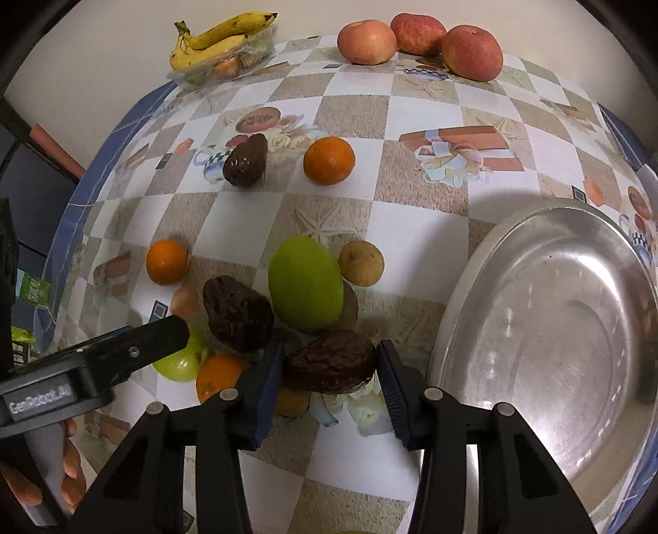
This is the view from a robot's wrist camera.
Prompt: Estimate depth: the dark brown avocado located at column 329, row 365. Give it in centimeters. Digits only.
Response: 10.4

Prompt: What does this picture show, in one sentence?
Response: A black gripper reaches over a table with a checkered, seashell-patterned cloth, where assorted fruit lies scattered beside an oval metal tray.

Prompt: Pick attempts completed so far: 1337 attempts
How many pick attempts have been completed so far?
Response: 1337 attempts

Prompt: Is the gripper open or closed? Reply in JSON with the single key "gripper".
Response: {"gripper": "open"}

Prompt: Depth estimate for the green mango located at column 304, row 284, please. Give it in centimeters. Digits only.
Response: 11.8

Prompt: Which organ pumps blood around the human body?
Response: The heart

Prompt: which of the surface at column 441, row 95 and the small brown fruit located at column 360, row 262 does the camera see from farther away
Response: surface at column 441, row 95

